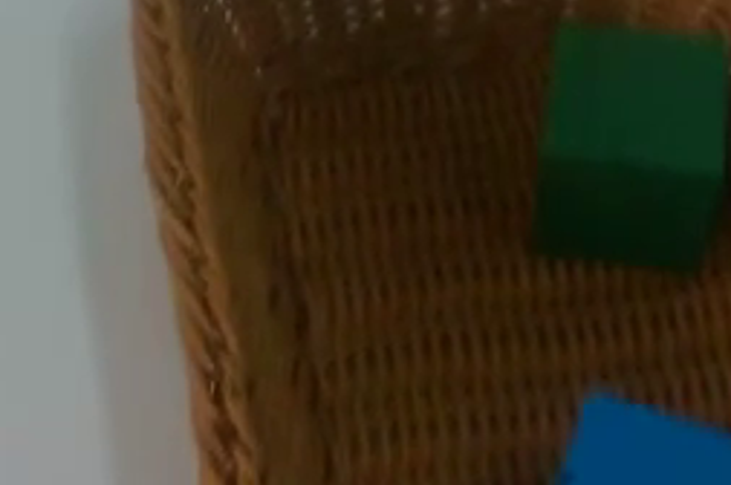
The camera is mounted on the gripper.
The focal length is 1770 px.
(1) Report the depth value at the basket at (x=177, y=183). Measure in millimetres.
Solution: ~462mm.
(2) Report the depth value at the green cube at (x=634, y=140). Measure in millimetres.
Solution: ~475mm.
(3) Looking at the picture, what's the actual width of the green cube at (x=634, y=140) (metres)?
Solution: ~0.049m.
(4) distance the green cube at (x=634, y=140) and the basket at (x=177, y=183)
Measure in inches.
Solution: ~4.8in.
